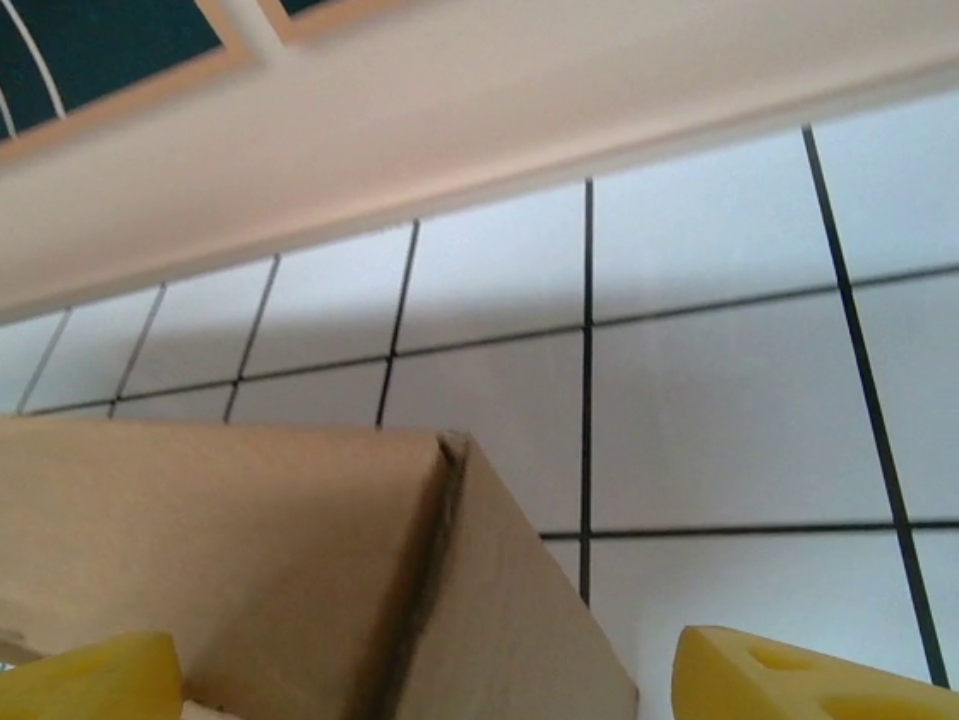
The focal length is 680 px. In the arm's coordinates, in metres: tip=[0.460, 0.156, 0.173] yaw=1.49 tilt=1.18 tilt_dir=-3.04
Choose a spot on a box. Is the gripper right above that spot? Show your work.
Box: at (360, 597)
Going straight down, the gripper lands at: (425, 666)
Gap right in the picture ≈ -0.005 m
Gap up in the picture ≈ 0.008 m
Picture right, in the arm's axes = (cos(yaw), sin(yaw)) = (cos(1.49), sin(1.49)) = (0.081, 0.997)
Picture up, in the arm's axes = (-sin(yaw), cos(yaw)) = (-0.997, 0.081)
Move = gap right · picture right + gap up · picture up = -0.005 · (0.081, 0.997) + 0.008 · (-0.997, 0.081) = (-0.008, -0.004) m
New position = tip + move = (0.460, 0.156) + (-0.008, -0.004) = (0.452, 0.152) m
Distance to move = √((-0.008)² + (-0.004)²) = 0.009 m
Lined up (within 0.02 m)? 0.009 < 0.02, so yes
